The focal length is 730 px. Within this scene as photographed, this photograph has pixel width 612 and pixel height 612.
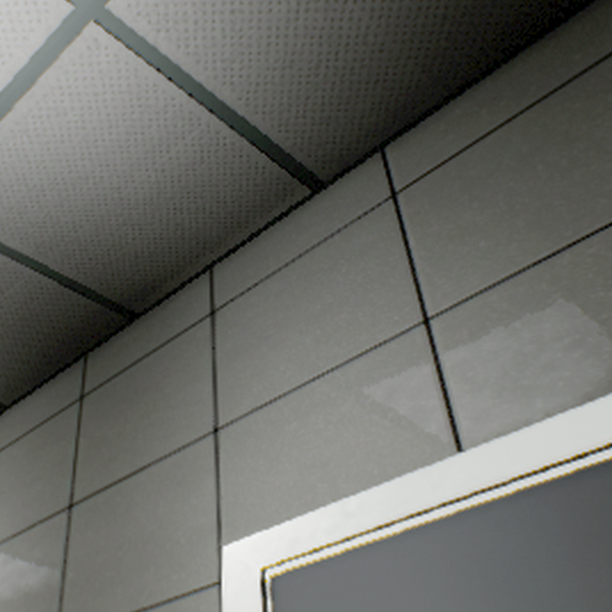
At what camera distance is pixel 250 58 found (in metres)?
2.10

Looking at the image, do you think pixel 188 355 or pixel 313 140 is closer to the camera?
pixel 313 140

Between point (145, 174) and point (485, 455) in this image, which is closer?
point (485, 455)

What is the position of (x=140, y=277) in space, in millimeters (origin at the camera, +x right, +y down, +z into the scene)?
(-662, -115, 2808)

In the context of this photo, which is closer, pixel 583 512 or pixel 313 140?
pixel 583 512

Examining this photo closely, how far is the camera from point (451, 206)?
2.14 metres

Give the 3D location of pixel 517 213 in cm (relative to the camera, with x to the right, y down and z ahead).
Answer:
(54, -24, 198)

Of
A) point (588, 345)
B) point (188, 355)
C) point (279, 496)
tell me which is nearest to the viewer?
point (588, 345)

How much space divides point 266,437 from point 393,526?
553 mm

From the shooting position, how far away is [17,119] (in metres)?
2.16

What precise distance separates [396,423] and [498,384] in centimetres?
29

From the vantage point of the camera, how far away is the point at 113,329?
3.06m

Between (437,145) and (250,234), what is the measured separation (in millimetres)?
758

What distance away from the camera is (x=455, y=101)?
7.61 ft

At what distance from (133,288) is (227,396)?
2.30 feet

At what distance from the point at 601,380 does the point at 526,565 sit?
421 mm

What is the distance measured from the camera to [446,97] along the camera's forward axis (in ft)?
7.55

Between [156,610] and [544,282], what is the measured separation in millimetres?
1486

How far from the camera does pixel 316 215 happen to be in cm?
253

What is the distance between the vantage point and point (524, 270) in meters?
1.89

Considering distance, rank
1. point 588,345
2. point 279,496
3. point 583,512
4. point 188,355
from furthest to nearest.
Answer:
point 188,355, point 279,496, point 588,345, point 583,512

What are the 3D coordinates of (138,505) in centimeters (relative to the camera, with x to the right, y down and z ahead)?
(-60, 69, 250)

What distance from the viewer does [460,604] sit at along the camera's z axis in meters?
1.62
